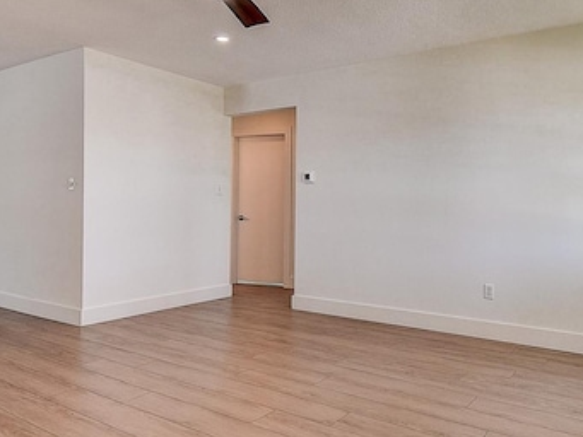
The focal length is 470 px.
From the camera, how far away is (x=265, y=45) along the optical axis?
4.19 m

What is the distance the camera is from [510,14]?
3.36 m

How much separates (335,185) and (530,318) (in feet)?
7.23

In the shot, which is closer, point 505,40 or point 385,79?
point 505,40

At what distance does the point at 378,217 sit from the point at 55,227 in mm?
3130

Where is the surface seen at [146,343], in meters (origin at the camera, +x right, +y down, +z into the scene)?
(-1.15, 1.01, 3.90)

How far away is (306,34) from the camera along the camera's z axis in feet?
12.8

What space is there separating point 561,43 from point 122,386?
13.2 ft

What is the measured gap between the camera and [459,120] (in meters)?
4.11

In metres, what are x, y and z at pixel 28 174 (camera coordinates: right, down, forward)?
(-2.68, -0.45, 5.04)

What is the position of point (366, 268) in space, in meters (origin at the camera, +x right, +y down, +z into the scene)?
(0.76, 0.50, 4.67)

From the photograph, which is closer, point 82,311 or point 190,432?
point 190,432

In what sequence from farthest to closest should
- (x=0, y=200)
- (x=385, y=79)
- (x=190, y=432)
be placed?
(x=0, y=200) → (x=385, y=79) → (x=190, y=432)

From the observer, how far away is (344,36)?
12.9 feet

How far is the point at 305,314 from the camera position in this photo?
16.2 ft

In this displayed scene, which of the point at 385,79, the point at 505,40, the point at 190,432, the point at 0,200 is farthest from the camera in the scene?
the point at 0,200

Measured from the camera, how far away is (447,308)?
164 inches

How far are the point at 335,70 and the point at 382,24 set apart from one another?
4.09 feet

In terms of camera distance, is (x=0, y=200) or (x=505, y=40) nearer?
(x=505, y=40)

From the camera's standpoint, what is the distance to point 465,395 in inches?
109

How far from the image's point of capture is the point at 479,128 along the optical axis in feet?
13.1

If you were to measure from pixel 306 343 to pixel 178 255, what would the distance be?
83.1 inches

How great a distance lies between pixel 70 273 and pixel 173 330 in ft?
3.77
